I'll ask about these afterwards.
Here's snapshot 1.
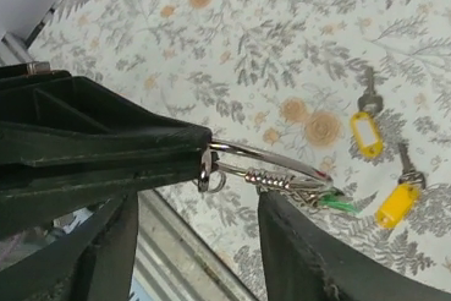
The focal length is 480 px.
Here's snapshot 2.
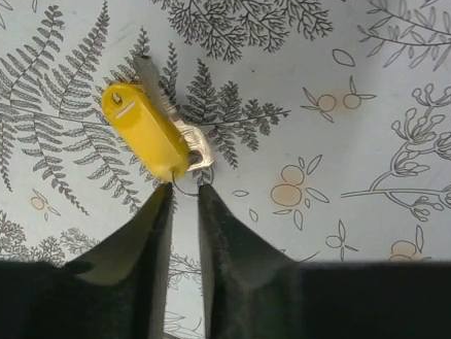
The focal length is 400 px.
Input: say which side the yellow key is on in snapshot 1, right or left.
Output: right
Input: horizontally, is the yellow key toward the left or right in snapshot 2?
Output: left
